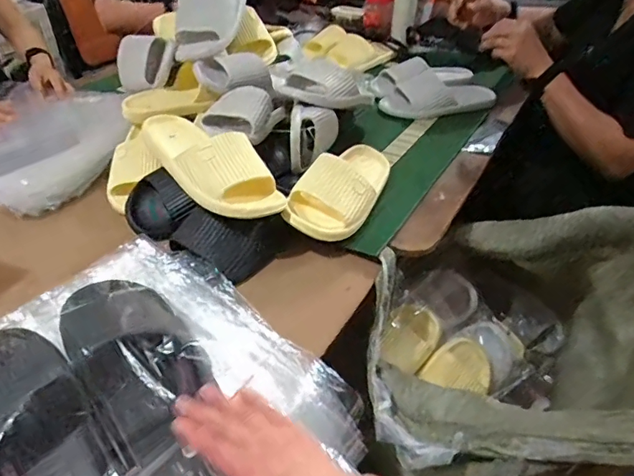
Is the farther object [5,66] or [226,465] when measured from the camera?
[5,66]

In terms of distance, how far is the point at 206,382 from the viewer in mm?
471

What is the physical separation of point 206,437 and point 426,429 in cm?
34.1

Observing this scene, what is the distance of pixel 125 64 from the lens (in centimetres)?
96.7

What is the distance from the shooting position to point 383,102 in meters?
1.134

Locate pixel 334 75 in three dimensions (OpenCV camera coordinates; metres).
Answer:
(0.032, -0.303, 0.880)

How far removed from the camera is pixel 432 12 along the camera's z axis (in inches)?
58.24

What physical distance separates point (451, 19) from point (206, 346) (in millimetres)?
1009

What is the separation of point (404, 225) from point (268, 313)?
24.6 cm

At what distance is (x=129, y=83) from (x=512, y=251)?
2.737ft

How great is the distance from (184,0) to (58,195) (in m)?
0.470

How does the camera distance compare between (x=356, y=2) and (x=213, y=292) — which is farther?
(x=356, y=2)

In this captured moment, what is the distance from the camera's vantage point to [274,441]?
42.2cm

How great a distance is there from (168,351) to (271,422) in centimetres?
12.0

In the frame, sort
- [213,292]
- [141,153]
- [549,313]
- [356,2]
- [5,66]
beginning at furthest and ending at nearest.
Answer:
[356,2], [5,66], [549,313], [141,153], [213,292]

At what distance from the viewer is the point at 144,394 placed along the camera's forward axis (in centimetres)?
43.7

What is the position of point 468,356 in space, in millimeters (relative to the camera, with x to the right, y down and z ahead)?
(257, 201, 802)

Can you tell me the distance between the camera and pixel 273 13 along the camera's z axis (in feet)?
5.409

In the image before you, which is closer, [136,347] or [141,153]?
[136,347]

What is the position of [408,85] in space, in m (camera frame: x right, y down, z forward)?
(0.218, -0.365, 1.127)

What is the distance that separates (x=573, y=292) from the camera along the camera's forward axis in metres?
1.009

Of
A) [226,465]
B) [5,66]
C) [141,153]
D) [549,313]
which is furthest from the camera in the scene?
[5,66]

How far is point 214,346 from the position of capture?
526 mm
